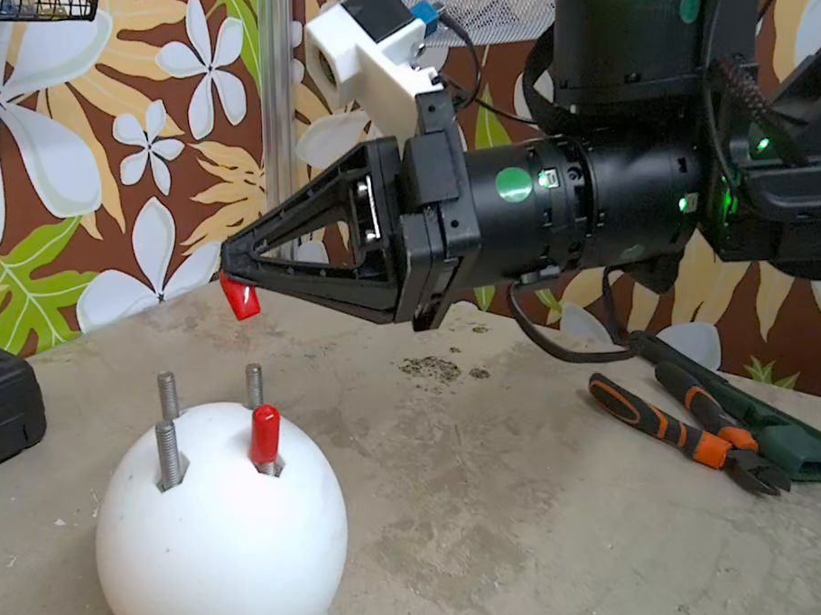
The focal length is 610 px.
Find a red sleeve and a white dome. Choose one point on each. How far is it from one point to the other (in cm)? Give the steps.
Red sleeve: pixel (265, 433), depth ≈ 25.5 cm
White dome: pixel (219, 545), depth ≈ 25.1 cm
Offset in the image plane ≈ 4.7 cm
Depth offset = 25.5 - 25.1 = 0.4 cm
Total distance = √(offset in the image plane² + depth offset²) = √(4.7² + 0.4²) = 4.7 cm
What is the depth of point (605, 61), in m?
0.234
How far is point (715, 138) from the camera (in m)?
0.238
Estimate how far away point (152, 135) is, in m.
0.699
